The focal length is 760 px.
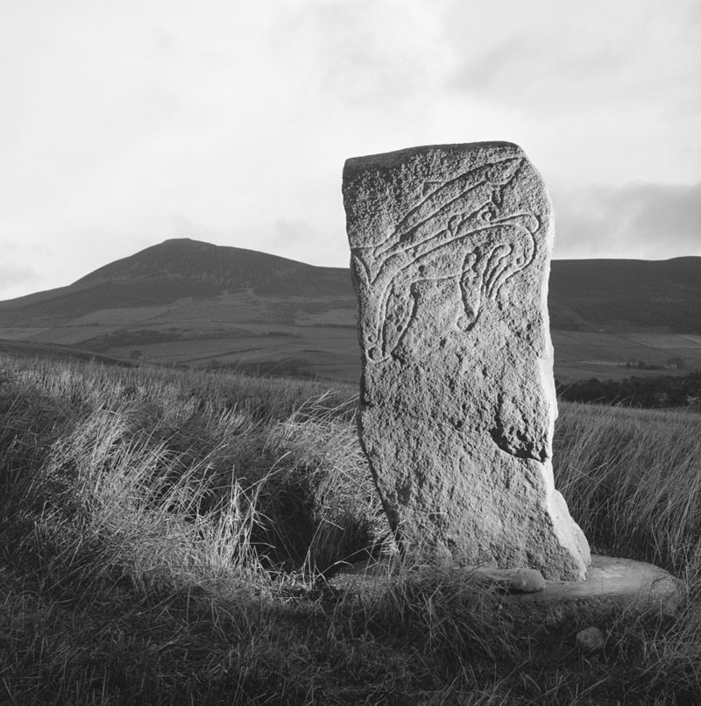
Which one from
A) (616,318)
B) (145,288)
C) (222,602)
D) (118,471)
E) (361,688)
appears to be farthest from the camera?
(145,288)

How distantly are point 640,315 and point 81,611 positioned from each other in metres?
47.2

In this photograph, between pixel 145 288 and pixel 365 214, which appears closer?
pixel 365 214

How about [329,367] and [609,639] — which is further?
[329,367]

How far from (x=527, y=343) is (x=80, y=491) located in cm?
274

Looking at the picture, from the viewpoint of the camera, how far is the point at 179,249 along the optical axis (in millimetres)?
69562

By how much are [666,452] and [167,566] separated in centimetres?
426

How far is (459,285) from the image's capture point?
13.5 feet

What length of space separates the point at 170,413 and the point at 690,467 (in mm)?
4182

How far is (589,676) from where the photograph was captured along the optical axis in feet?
10.4

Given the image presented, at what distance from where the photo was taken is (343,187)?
14.4 ft

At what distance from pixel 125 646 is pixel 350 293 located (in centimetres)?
5408

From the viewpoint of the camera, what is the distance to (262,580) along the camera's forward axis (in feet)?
13.4

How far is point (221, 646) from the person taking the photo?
134 inches

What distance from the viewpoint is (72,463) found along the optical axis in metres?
4.96

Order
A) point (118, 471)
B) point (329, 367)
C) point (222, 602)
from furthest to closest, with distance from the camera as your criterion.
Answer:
point (329, 367)
point (118, 471)
point (222, 602)

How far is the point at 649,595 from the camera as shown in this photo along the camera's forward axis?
3672mm

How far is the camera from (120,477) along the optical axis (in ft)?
15.5

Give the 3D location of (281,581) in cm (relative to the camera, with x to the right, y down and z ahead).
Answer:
(-37, 123, 411)

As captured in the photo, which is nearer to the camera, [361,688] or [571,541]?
[361,688]

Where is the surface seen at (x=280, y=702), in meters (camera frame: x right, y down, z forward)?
(-0.27, 1.37, 2.98)

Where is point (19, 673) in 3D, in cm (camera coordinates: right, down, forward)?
(-132, 128, 304)

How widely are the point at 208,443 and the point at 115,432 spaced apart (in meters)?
0.71
